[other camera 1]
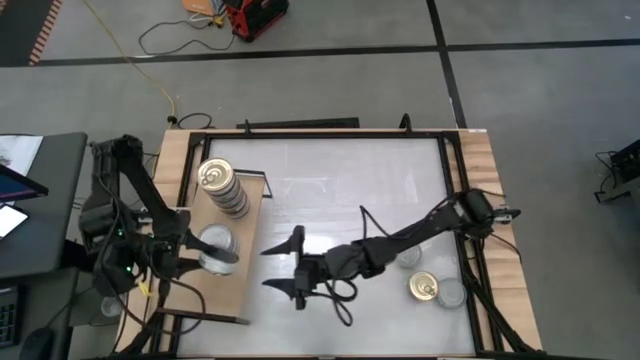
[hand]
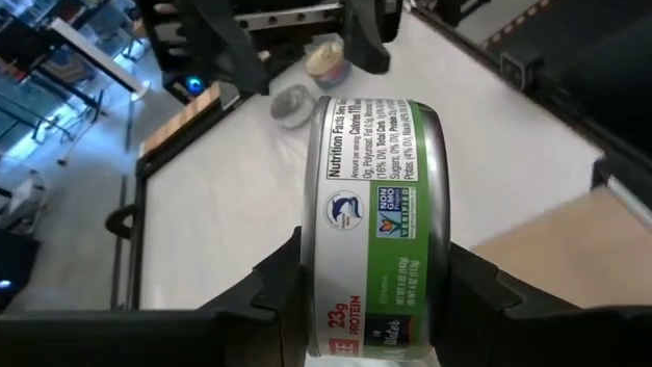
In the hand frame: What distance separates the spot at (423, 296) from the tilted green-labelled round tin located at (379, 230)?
That's roughly 1.8cm.
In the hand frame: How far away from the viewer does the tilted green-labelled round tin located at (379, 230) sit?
I'd say 7.2cm.
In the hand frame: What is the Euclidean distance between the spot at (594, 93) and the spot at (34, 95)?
approx 521.0cm
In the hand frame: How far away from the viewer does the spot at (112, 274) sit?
Depth: 224.2cm.
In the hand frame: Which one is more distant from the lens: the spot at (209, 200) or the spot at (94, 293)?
The spot at (94, 293) is further.
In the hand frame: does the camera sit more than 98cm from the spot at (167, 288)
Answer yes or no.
No
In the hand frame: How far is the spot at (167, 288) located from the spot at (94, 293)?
About 212.5cm, straight-line.
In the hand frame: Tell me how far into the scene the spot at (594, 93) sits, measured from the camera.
About 40.3cm from the camera.
